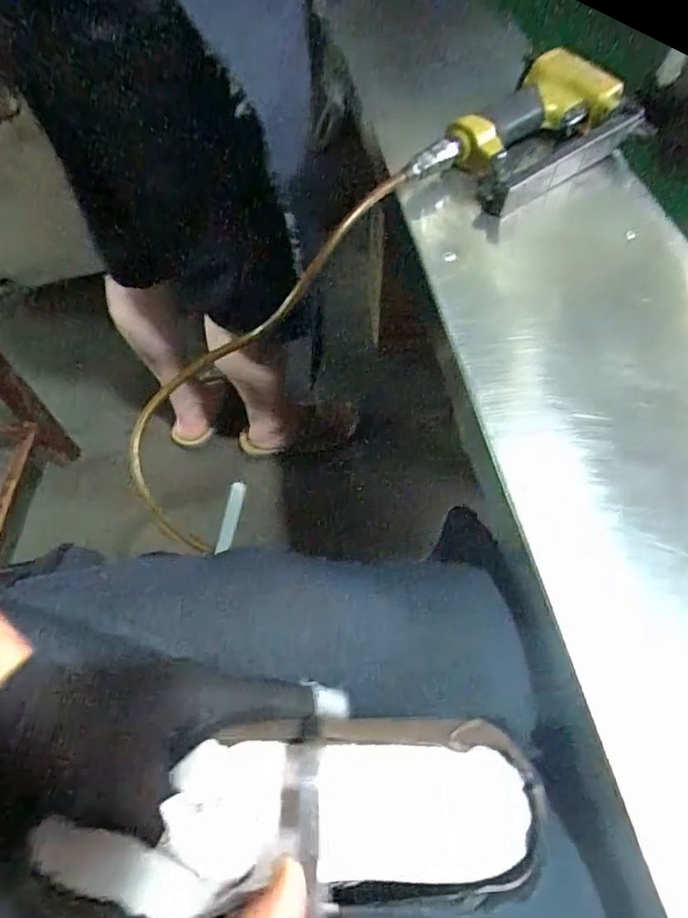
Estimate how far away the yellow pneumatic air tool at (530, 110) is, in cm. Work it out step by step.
Opposite edges: (403, 171), (623, 83)
True size across the view: about 22.8 cm
Size in pixels = sqrt((623 - 403)^2 + (171 - 83)^2) = 237 px
Focal length: about 560 px
Depth = focal length * true size / size in pixels = 560 * 22.8 / 237 = 53.9 cm
